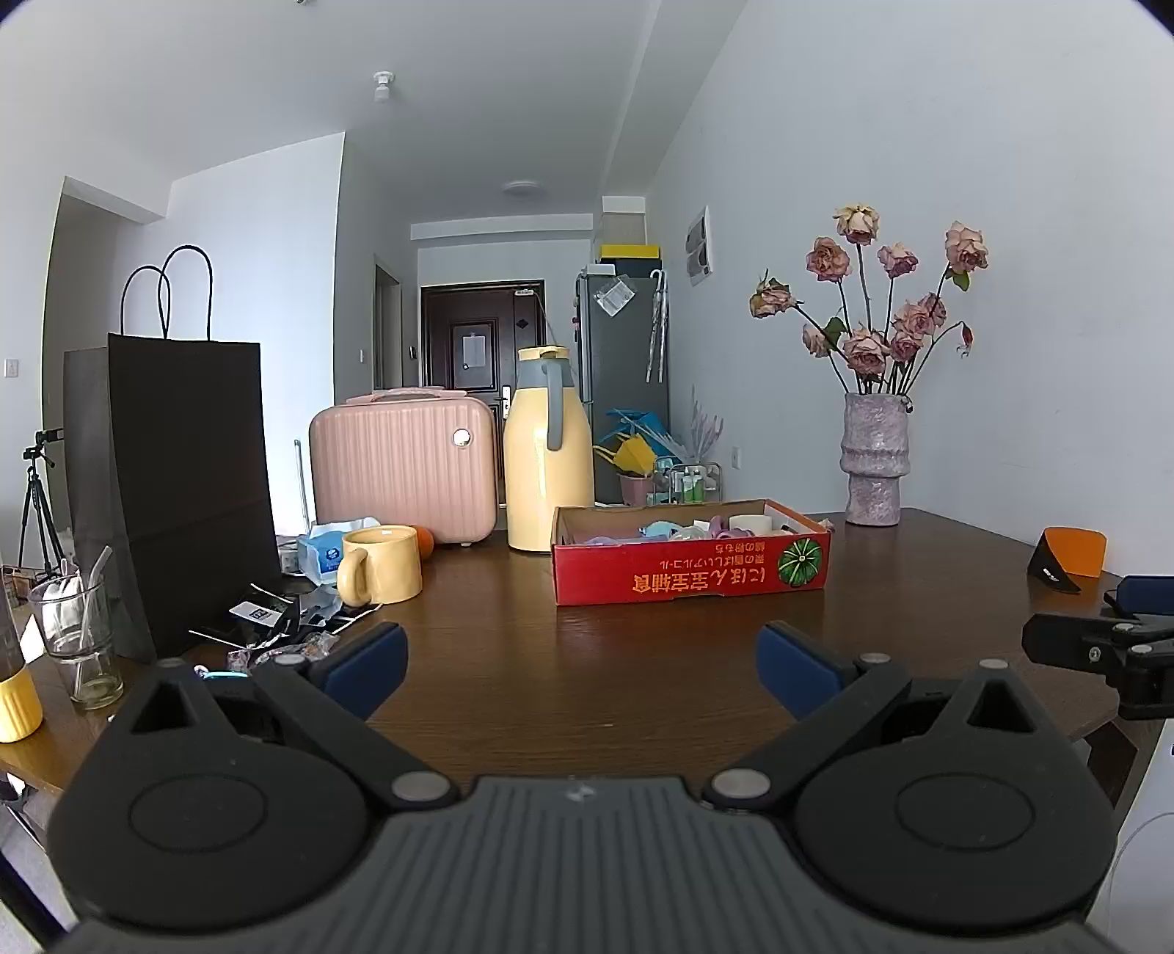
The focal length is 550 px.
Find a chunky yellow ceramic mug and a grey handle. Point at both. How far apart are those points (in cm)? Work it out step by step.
Chunky yellow ceramic mug: at (381, 558), depth ≈ 60.3 cm
Grey handle: at (552, 369), depth ≈ 76.0 cm
Offset in the image plane ≈ 31.3 cm
Depth offset = 76.0 - 60.3 = 15.7 cm
Total distance = √(offset in the image plane² + depth offset²) = √(31.3² + 15.7²) = 35.0 cm
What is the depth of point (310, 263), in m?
2.679
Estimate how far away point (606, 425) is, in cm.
341.0
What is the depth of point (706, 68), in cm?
201.5
